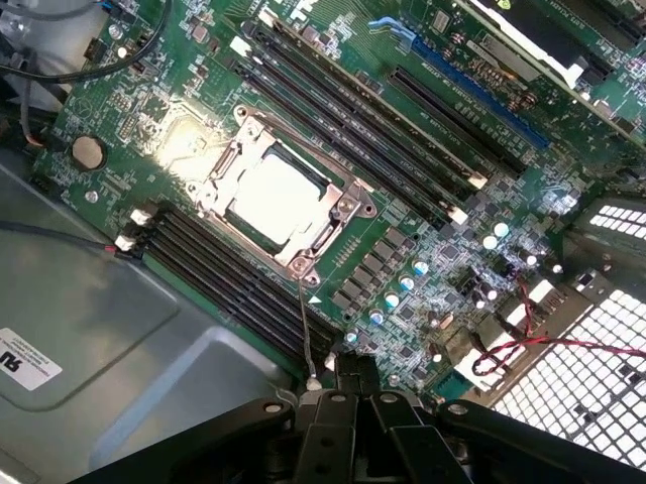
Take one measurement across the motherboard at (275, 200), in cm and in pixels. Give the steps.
Actual size ≈ 32.2 cm
Edges: (63, 200), (589, 200)
Size in the image = 589 - 63 = 526 px
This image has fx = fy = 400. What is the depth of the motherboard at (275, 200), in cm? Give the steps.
Distance from the camera = focal length · actual size / size in the image = 400 · 32.2 / 526 = 24.5 cm
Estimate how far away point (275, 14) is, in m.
0.198
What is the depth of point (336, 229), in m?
0.236
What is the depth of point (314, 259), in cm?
24.1
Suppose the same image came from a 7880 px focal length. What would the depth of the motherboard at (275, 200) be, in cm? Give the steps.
Distance from the camera = focal length · actual size / size in the image = 7880 · 32.2 / 526 = 482.4 cm
